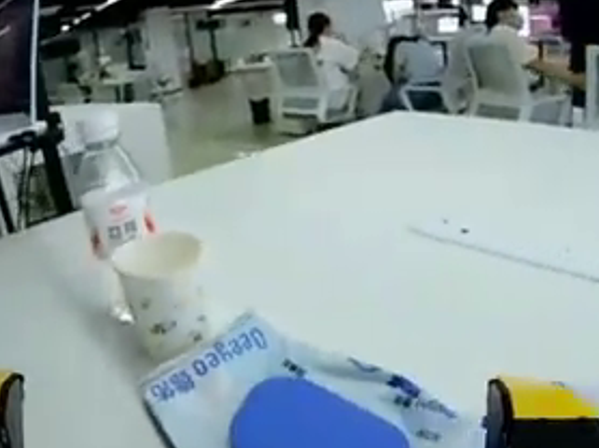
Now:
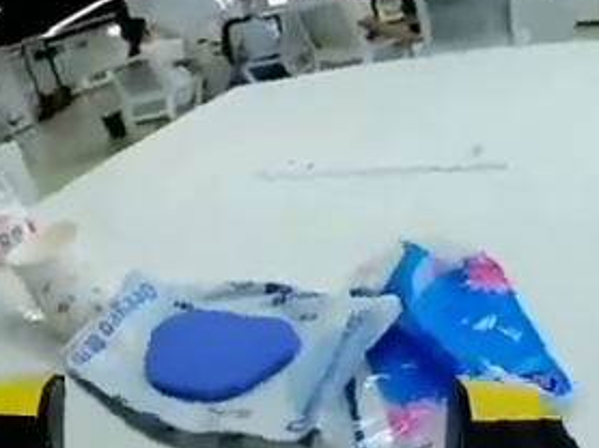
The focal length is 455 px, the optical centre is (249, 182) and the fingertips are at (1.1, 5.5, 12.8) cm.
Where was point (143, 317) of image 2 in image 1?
[245, 367]
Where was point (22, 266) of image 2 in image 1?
[127, 274]
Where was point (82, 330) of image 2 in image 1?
[174, 361]
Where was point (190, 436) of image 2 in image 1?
out of view
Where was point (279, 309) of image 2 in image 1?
[399, 412]
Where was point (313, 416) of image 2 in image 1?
out of view
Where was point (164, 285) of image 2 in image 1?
[278, 336]
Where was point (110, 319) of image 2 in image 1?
[207, 359]
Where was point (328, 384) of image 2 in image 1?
out of view
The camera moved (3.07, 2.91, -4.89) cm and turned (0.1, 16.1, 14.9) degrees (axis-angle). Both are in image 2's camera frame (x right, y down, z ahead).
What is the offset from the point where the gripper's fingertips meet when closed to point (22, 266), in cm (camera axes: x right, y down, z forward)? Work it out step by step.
Same point in image 1: (127, 274)
Lens distortion: noticeable, but triangulation still works here
With the camera's turn undone = (127, 274) rotated by (-0.1, -16.1, -14.9) degrees = (9, 335)
Shift in y = 335 − 266 = 69 px
Pixels from centre = 335 − 182 = 153 px
Depth = (focal length × move down − pixels from centre × move ahead) ÷ shift = (455 × 2.91 − 153 × (-4.89)) ÷ 69 = (1324.05 − (-748.17)) ÷ 69 = 2072.22 ÷ 69 = 30.0 cm
Right of the camera ≈ -16.6 cm
Down from the camera ≈ 6.1 cm
From the fingertips = (right, down, depth) − fingertips = (-16.6, 6.1, 30.0) − (1.1, 5.5, 12.8) = (-17.7, 0.6, 17.2) cm
Would closing now pinch that exact spot? no
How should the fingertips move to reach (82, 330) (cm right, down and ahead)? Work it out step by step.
Same point in image 1: (174, 361)
Lens distortion: noticeable, but triangulation still works here
With the camera's turn undone = (174, 361) rotated by (-0.1, -16.1, -14.9) degrees = (89, 407)
Shift in y = 407 − 330 = 77 px
Pixels from centre = 407 − 182 = 225 px
Depth = (focal length × move down − pixels from centre × move ahead) ÷ shift = (455 × 2.91 − 225 × (-4.89)) ÷ 77 = (1324.05 − (-1100.25)) ÷ 77 = 2424.3 ÷ 77 = 31.5 cm
Right of the camera ≈ -12.6 cm
Down from the camera ≈ 11.2 cm
From the fingertips = (right, down, depth) − fingertips = (-12.6, 11.2, 31.5) − (1.1, 5.5, 12.8) = (-13.7, 5.7, 18.7) cm
Would closing now pinch that exact spot? no
